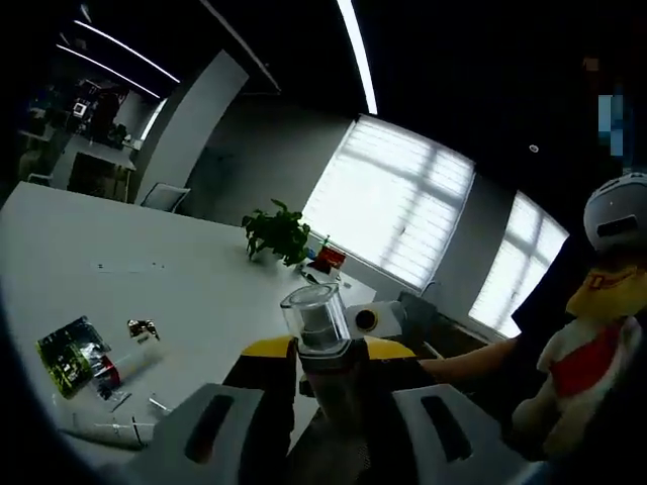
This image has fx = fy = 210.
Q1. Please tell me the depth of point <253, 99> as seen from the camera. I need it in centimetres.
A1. Approximately 312.7 centimetres

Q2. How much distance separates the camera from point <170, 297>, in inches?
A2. Approximately 17.2 inches

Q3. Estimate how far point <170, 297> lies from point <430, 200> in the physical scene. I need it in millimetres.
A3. Approximately 2600 millimetres

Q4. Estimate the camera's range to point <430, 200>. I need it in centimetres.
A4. Approximately 234.6 centimetres

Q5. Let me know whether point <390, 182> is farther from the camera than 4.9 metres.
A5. No

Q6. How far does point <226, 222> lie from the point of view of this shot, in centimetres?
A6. Approximately 298.3 centimetres

